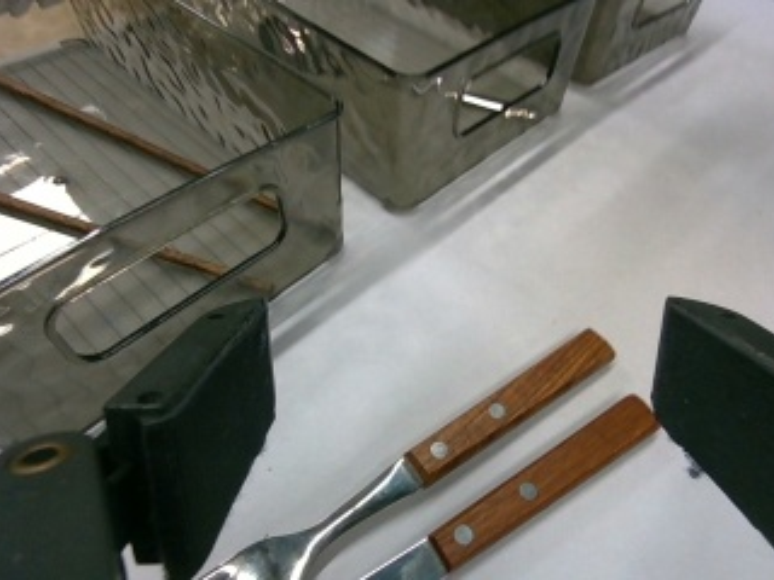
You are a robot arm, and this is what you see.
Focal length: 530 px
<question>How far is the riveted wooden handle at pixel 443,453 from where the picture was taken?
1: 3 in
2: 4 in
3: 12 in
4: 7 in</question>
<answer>4</answer>
